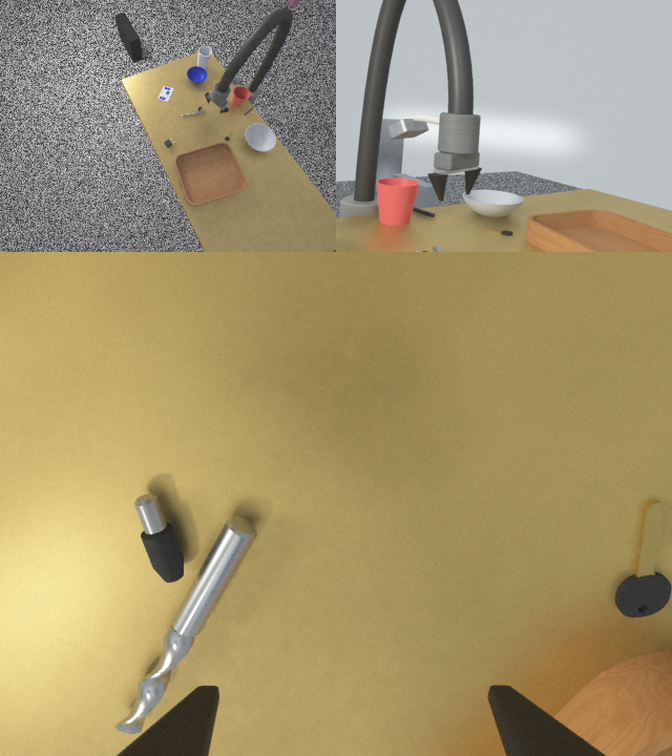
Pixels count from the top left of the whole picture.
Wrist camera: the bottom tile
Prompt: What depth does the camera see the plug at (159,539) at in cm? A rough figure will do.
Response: About 19 cm from the camera.

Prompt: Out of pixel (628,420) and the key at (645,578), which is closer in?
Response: Pixel (628,420) is closest.

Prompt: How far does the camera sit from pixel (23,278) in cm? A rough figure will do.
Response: 16 cm.

